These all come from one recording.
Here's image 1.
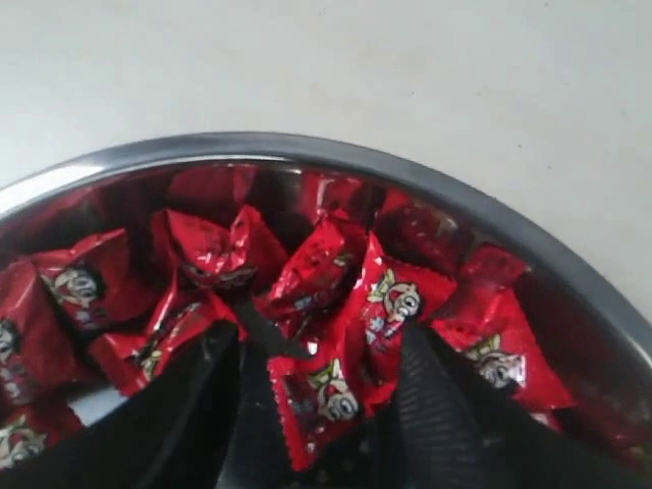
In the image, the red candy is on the left.
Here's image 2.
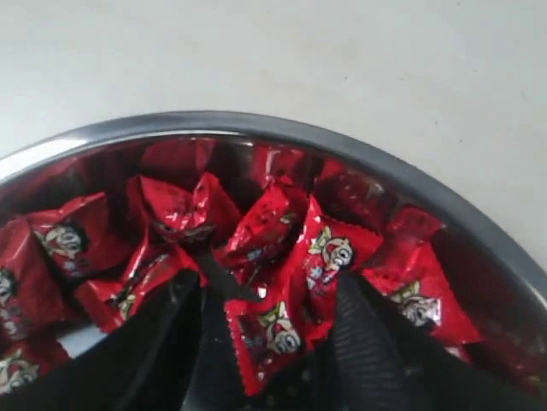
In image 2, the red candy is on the left.
